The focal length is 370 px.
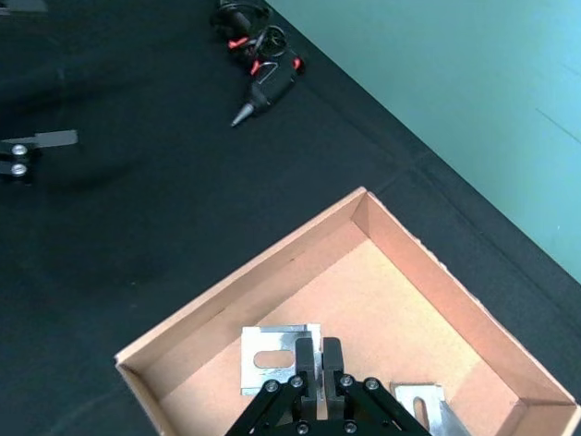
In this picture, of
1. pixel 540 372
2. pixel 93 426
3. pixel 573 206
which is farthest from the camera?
pixel 573 206

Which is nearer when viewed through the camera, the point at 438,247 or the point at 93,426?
the point at 93,426

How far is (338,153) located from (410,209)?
0.084 metres

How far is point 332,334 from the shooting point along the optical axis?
0.257 meters

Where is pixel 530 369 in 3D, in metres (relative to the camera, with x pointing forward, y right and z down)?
(0.241, 0.160, 0.102)

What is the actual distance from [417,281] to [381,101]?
0.553 metres

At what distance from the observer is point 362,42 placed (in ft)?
2.330

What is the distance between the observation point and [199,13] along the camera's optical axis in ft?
1.353

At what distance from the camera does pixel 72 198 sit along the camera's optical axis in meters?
0.275

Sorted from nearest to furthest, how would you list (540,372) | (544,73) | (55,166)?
1. (540,372)
2. (55,166)
3. (544,73)

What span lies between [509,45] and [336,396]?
0.573 meters

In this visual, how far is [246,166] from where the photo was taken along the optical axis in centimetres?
32.0

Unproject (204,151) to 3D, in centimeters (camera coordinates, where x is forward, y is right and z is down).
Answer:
(32.0, -7.5, -5.8)

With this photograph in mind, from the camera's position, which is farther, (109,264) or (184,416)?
(109,264)

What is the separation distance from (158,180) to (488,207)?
301mm

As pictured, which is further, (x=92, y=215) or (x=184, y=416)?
(x=92, y=215)

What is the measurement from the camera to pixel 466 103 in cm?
60.4

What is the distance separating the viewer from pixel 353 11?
0.691m

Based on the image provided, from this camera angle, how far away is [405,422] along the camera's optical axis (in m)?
0.114

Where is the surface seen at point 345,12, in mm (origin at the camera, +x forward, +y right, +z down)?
(705, 108, -401)

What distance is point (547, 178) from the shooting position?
0.563 metres

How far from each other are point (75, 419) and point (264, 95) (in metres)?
0.285

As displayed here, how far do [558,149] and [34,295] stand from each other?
65.2 cm
